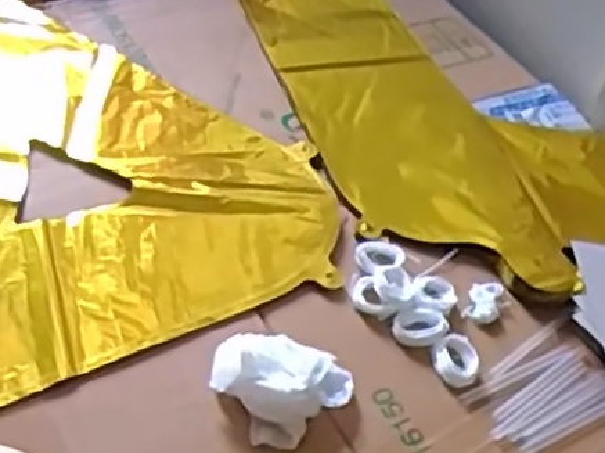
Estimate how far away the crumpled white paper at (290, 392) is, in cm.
46.7
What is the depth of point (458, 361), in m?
0.497
